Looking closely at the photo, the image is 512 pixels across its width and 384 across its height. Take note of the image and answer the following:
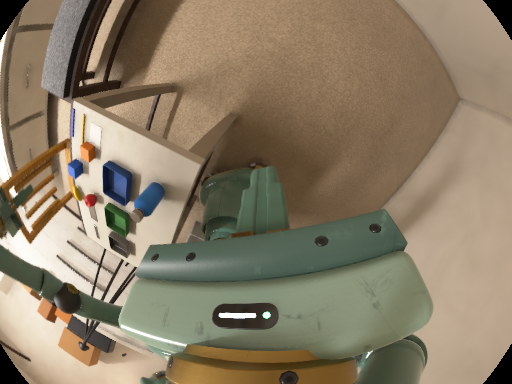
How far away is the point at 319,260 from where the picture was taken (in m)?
0.051

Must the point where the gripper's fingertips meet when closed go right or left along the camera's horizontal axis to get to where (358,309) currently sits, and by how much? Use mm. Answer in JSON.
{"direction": "right", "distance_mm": 18}

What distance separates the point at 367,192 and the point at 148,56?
201.1cm

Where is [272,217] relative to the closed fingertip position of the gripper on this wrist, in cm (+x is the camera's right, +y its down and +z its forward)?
(0.0, 2.5, -6.0)

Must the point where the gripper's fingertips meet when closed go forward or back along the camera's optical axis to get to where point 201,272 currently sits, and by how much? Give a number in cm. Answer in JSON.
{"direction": "back", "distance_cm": 9.4}

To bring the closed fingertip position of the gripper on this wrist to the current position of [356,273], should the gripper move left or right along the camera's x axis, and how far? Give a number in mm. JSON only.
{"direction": "right", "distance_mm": 20}

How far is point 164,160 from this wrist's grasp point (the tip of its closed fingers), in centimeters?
39.1

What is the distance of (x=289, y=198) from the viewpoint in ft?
4.652

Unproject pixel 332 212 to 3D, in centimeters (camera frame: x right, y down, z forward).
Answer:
(67.8, 18.2, 148.4)

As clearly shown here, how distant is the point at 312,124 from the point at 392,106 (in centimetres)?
66.4

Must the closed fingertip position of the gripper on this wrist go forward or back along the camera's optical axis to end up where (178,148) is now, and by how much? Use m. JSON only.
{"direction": "forward", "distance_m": 0.292}

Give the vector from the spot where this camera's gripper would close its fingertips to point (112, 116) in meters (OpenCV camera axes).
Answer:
(-0.433, -0.211, 0.225)

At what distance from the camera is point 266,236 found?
66 millimetres

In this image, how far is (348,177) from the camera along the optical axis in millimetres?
1284

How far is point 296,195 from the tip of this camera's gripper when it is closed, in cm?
128.7

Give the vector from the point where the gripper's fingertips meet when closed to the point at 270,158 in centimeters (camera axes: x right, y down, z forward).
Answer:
(9.3, -22.2, 108.3)

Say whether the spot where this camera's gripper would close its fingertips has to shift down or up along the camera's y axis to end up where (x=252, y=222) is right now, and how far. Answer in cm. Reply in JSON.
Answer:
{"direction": "down", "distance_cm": 2.8}

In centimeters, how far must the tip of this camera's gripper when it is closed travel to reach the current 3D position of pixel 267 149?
108.6

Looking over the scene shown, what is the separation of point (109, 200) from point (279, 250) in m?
0.746

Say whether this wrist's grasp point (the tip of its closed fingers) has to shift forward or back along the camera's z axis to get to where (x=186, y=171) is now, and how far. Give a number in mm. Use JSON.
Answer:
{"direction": "forward", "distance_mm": 303}
